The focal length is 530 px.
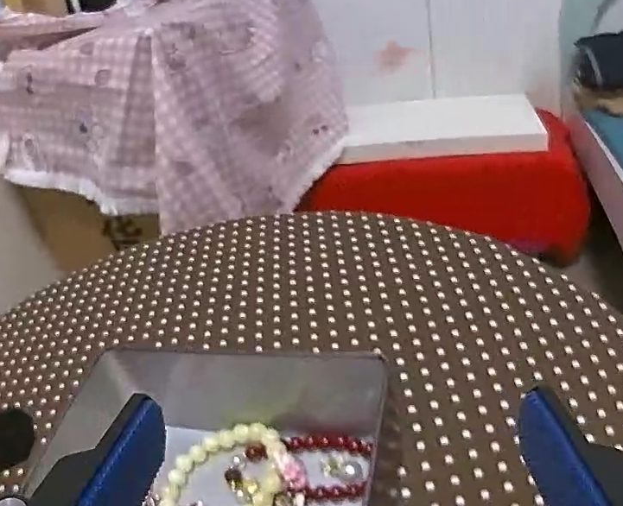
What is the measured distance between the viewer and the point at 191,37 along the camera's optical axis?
0.860 metres

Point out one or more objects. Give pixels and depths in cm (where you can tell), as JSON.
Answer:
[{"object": "silver tin box", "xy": [242, 382], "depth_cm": 24.2}, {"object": "round brown dotted table", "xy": [475, 339], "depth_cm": 29.7}, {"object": "dark red bead bracelet", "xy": [337, 445]}, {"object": "pale green bead bracelet", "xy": [190, 469]}]

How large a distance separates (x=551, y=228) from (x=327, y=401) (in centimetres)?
121.8

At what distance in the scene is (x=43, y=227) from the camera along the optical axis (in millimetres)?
1082

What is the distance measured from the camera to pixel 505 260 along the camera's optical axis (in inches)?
13.74

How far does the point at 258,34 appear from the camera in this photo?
1.099 metres

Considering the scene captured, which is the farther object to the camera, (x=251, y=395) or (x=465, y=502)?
(x=251, y=395)

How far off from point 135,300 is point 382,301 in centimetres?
19.1

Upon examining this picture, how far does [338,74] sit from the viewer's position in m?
1.376

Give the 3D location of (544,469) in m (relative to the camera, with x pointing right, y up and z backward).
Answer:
(0.046, -0.043, -0.093)

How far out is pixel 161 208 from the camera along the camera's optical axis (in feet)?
2.814

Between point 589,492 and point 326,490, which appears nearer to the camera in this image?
point 589,492

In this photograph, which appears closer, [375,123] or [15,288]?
[15,288]

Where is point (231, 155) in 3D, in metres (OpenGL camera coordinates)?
(-0.147, 0.177, -0.958)

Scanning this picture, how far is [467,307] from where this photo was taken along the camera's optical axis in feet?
1.053

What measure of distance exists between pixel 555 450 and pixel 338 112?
1306 mm

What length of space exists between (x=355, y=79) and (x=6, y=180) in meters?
0.985

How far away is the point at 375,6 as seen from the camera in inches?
53.92
